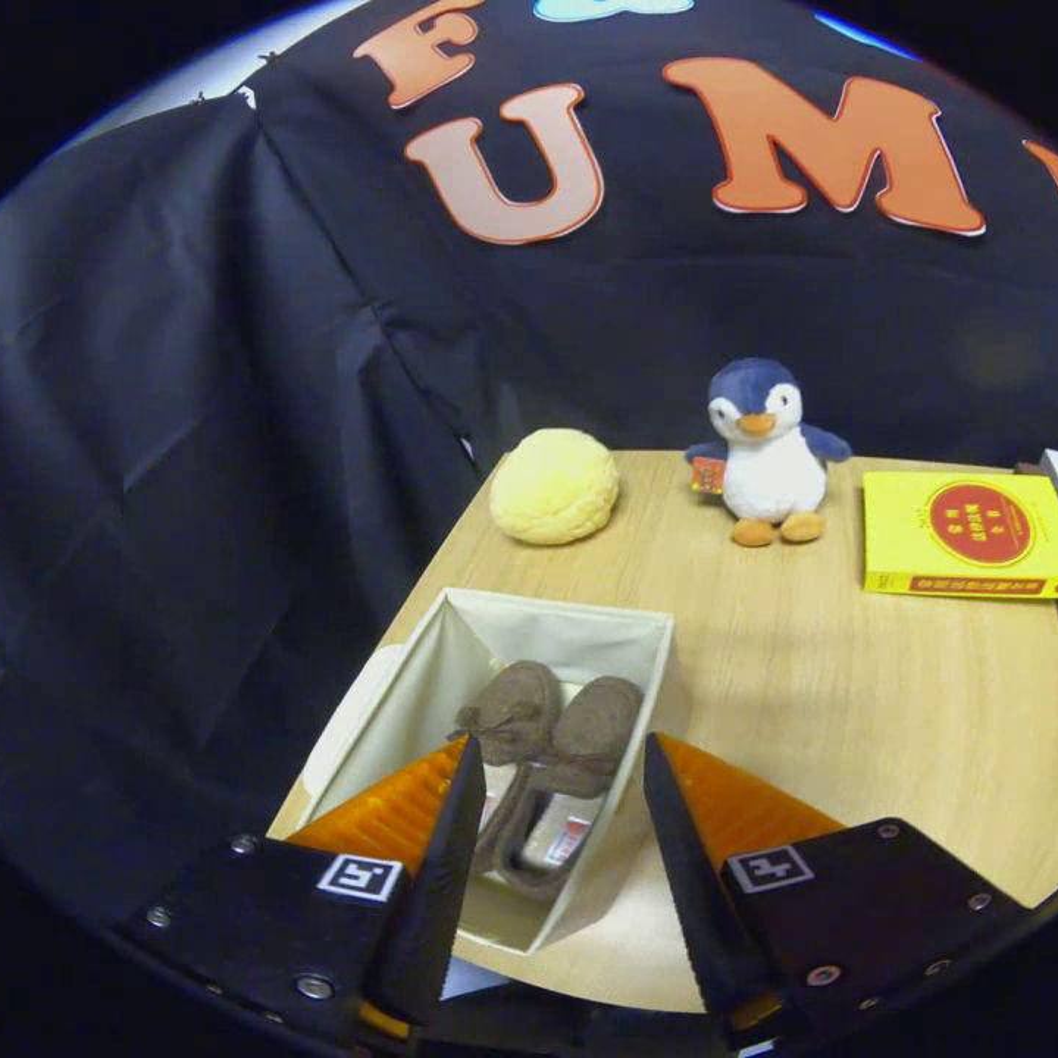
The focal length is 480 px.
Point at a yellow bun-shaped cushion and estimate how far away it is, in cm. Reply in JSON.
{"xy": [554, 487], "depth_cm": 56.0}
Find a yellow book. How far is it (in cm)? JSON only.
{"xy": [970, 535], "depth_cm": 38.2}
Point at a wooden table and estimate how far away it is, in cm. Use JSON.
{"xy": [900, 720], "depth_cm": 33.6}
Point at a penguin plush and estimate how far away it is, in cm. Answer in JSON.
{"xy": [767, 456], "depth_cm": 48.3}
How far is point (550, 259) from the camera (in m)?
0.633
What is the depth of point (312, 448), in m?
0.817
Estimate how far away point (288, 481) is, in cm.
79.3
